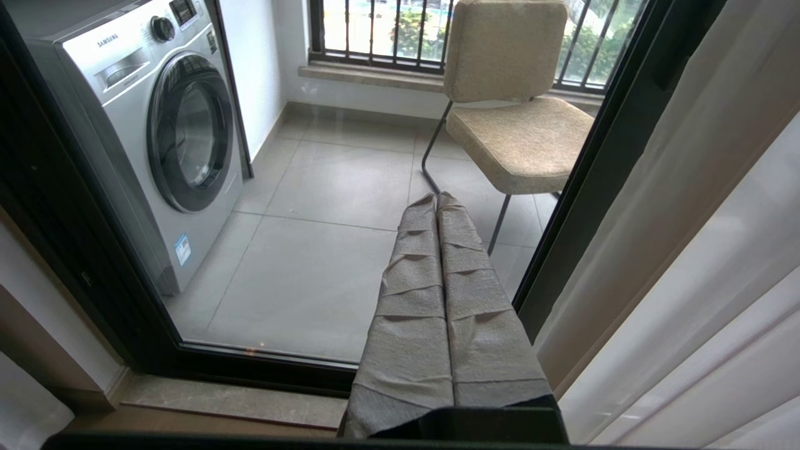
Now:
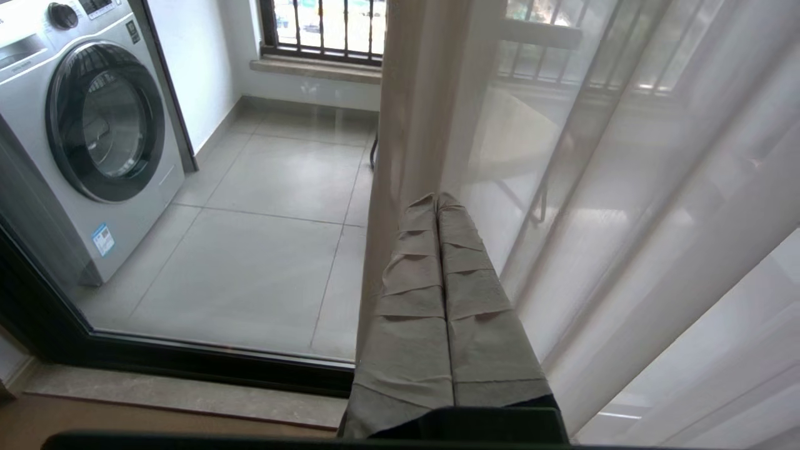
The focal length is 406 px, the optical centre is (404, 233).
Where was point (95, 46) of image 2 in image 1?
[185, 57]
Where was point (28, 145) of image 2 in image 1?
[132, 156]
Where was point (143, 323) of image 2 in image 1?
[222, 333]
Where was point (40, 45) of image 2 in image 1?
[144, 58]
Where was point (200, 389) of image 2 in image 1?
[292, 399]
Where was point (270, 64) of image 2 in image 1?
[319, 70]
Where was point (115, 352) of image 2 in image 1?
[204, 363]
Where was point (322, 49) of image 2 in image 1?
[371, 56]
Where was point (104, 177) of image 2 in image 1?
[189, 187]
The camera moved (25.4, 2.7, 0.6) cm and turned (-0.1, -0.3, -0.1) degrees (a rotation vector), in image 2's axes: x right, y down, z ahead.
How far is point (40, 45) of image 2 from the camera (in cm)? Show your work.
Match in image 1: (144, 58)
Lens distortion: small
Corrected for the turn = (144, 58) rotated by (0.1, 0.3, 0.1) degrees = (147, 57)
Parallax in x = 147 - 40 = 107 px
Pixels from centre = 147 - 404 = -257 px
Depth = (focal length · move right - pixels from centre · move ahead) / parallax = (406 · 25.4 - (-257) · 0.6) / 107 = (10312.4 - (-154.2)) / 107 = 10466.6 / 107 = 97.8 cm
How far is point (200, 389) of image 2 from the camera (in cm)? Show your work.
Match in image 1: (292, 399)
Lens distortion: small
Corrected for the turn = (292, 399) rotated by (0.1, 0.3, 0.1) degrees = (294, 398)
Parallax in x = 294 - 200 = 94 px
Pixels from centre = 294 - 404 = -110 px
Depth = (focal length · move right - pixels from centre · move ahead) / parallax = (406 · 25.4 - (-110) · 0.6) / 94 = (10312.4 - (-66)) / 94 = 10378.4 / 94 = 110.4 cm
